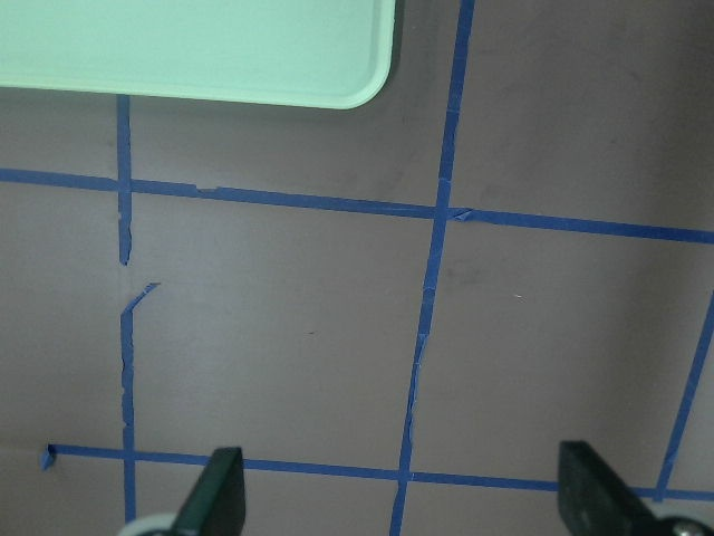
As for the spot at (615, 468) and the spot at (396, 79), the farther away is the spot at (615, 468).
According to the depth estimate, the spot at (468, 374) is 43.9 cm from the camera.
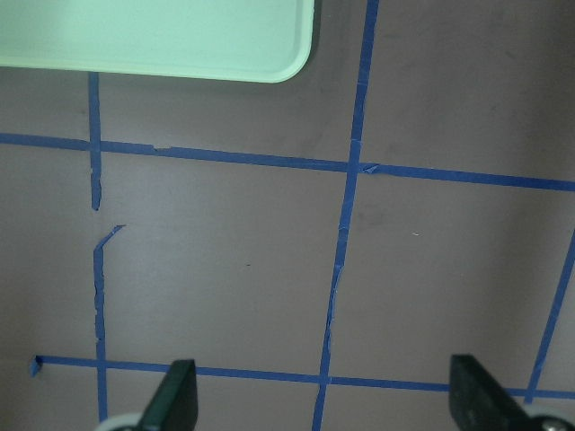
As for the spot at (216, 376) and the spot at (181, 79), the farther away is the spot at (216, 376).
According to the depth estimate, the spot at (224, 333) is 44.5 cm from the camera.
